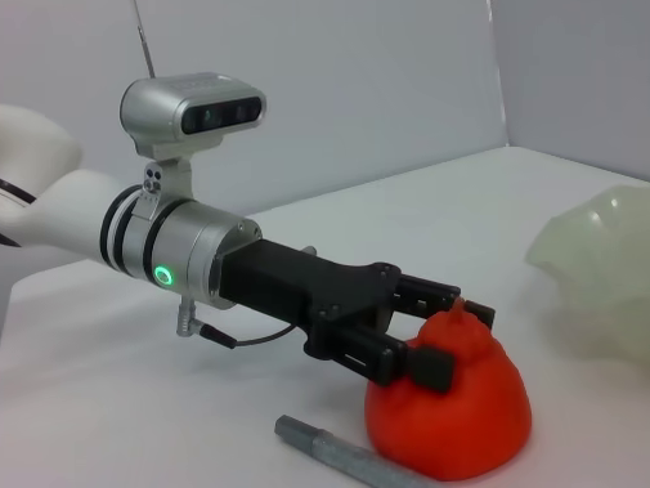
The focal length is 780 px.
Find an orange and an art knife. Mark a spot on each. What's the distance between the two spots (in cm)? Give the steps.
Orange: at (449, 412), depth: about 37.2 cm
Art knife: at (334, 453), depth: about 40.2 cm
Gap in the image plane: about 6.3 cm
Depth gap = 40.2 - 37.2 = 3.0 cm
Straight-line distance = sqrt(gap in the image plane^2 + depth gap^2) = sqrt(6.3^2 + 3.0^2) = 7.0 cm
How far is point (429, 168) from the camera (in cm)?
93.3
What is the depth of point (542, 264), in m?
0.480
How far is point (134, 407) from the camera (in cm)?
50.3
